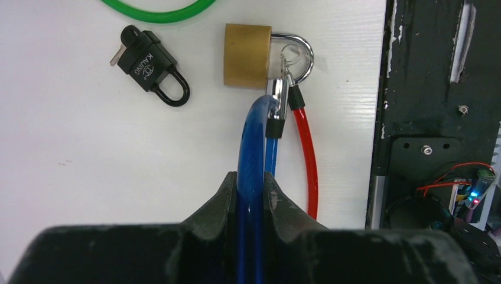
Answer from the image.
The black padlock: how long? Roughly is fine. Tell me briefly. 11cm, roughly.
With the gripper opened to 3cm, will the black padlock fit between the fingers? nope
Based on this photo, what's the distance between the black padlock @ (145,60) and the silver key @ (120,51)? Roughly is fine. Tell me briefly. Close to 6cm.
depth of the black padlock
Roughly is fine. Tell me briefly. 29cm from the camera.
